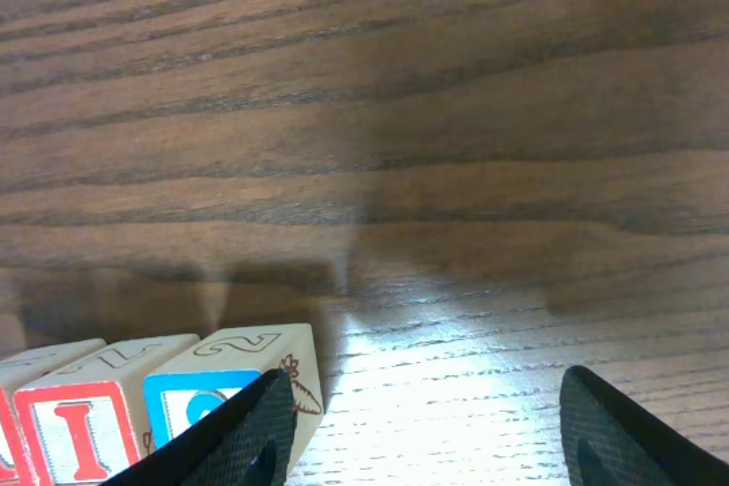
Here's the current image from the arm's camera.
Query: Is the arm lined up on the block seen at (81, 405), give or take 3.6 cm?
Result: no
